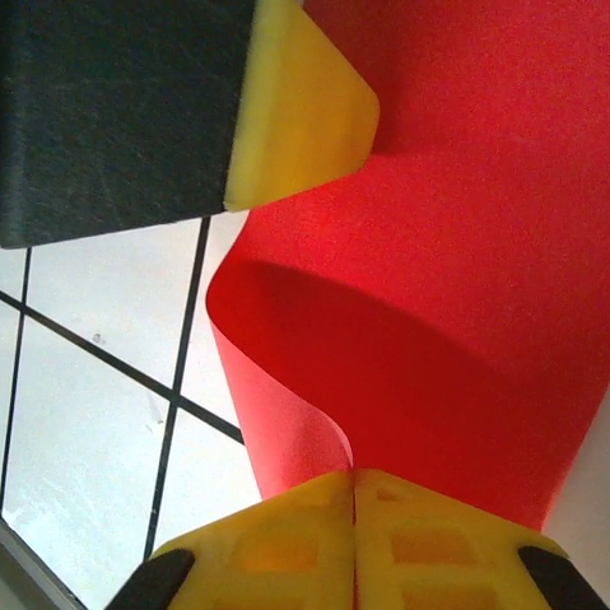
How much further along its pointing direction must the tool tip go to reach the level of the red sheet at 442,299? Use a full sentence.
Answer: To be level with the red sheet at 442,299, the gripper must still advance 1.2 in.
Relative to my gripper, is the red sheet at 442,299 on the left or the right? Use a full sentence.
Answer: For alignment with the red sheet at 442,299, the direction of travel is right.
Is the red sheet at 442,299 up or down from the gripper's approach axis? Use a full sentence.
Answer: In the tool frame, pointing straight at the red sheet at 442,299 requires the gripper to move up.
